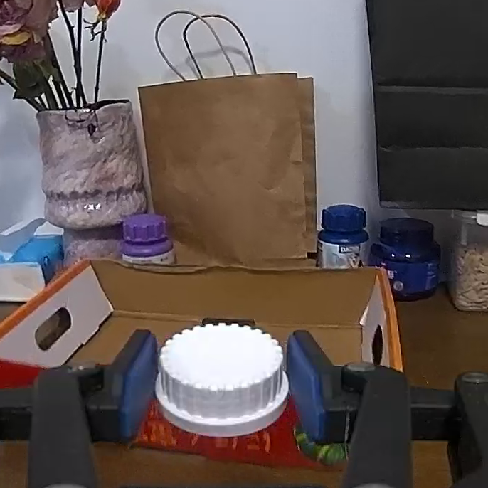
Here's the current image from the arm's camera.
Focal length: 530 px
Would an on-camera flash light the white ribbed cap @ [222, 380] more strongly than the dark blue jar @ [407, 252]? yes
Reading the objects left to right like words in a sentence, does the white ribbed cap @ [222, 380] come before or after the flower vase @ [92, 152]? after
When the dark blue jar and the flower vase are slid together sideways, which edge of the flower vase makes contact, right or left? right
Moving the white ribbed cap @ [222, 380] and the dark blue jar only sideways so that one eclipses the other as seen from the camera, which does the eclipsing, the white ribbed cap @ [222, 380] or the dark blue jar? the white ribbed cap
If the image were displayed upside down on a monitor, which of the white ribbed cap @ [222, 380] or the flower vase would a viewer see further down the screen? the flower vase
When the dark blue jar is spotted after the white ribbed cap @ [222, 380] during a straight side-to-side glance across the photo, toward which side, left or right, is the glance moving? right
